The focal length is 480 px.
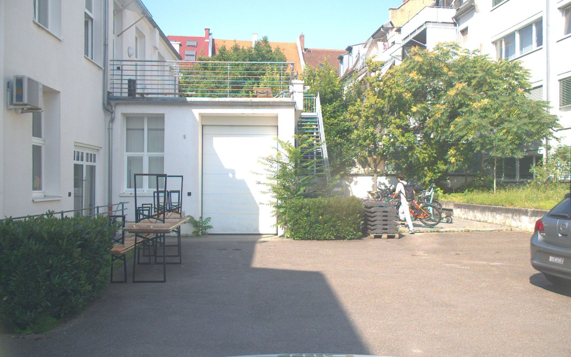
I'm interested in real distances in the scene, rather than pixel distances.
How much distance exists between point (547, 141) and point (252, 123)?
14.6 m

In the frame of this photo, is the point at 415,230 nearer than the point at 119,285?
No

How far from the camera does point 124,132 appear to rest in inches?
589

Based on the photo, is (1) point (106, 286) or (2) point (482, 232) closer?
(1) point (106, 286)

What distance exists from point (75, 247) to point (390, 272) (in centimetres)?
525

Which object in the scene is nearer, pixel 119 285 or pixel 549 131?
pixel 119 285

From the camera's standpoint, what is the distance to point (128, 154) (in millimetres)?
15065

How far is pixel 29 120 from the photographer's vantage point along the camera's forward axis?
9902mm

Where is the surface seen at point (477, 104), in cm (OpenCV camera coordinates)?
(781, -282, 2006)

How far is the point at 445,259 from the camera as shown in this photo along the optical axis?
992 centimetres

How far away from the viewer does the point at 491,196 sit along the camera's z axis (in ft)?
57.3

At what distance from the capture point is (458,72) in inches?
857

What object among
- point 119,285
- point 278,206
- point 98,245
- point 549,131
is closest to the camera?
point 98,245

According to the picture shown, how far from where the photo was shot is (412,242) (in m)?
12.6

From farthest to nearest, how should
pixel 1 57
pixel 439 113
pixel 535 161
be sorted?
1. pixel 535 161
2. pixel 439 113
3. pixel 1 57

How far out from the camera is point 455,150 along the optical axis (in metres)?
21.3

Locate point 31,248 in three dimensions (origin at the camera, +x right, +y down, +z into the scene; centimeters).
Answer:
(-254, 68, 471)

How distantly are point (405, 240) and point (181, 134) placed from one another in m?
7.28

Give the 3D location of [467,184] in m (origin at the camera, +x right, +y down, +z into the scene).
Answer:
(9.76, 0.47, 26.51)

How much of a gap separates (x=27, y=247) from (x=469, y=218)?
16528 mm

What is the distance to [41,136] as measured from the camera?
11335mm

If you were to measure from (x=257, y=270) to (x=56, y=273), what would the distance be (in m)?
3.89

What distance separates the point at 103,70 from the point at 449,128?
14307mm
